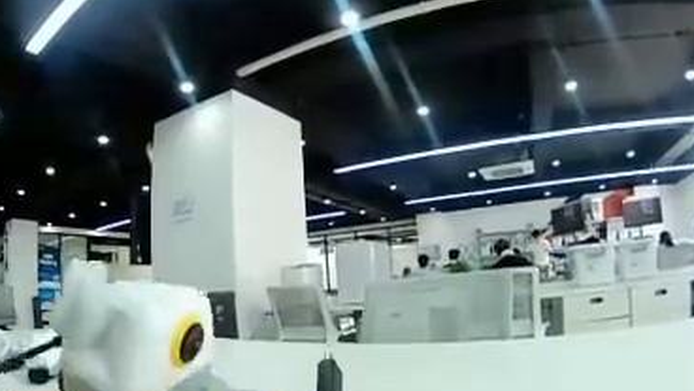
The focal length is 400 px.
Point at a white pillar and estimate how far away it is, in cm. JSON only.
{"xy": [231, 225], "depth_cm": 297.9}
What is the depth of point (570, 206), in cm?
415.0
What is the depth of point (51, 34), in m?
1.86
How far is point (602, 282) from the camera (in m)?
1.91
